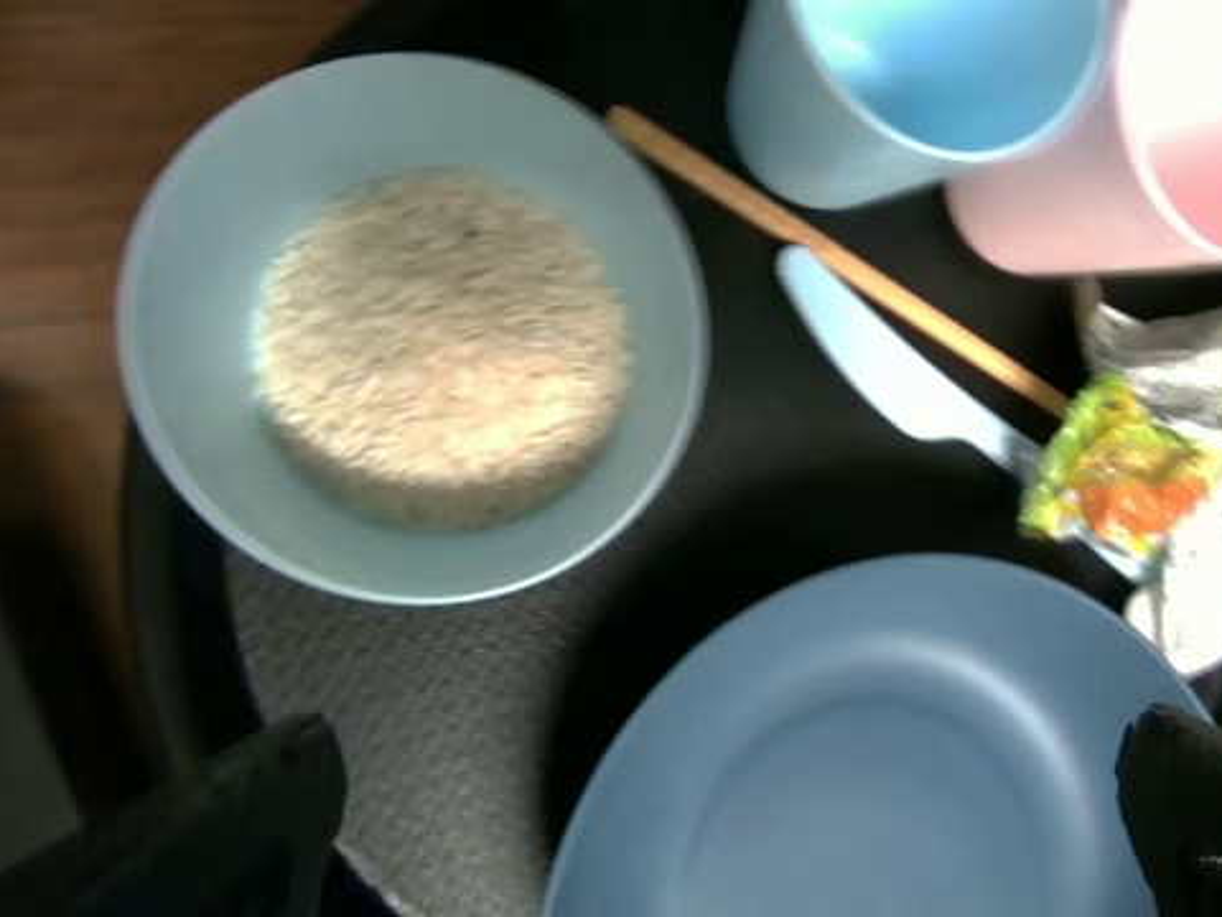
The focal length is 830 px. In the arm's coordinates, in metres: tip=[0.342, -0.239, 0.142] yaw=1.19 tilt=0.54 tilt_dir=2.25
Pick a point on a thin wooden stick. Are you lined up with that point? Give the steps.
Thin wooden stick: at (996, 360)
Spot straight below the gripper: (586, 583)
Offset right in the image ≈ 0.126 m
Offset up in the image ≈ 0.068 m
Image right, in the arm's axes = (cos(yaw), sin(yaw)) = (cos(1.19), sin(1.19)) = (0.372, 0.928)
Image up, in the arm's axes = (-sin(yaw), cos(yaw)) = (-0.928, 0.372)
Move = offset right · image right + offset up · image up = 0.126 · (0.372, 0.928) + 0.068 · (-0.928, 0.372) = (-0.016, 0.142) m
Target = tip + move = (0.342, -0.239) + (-0.016, 0.142) = (0.326, -0.097) m
Distance to move = √((-0.016)² + 0.142²) = 0.143 m
Lined up (within 0.02 m)? 0.143 ≥ 0.02, so no
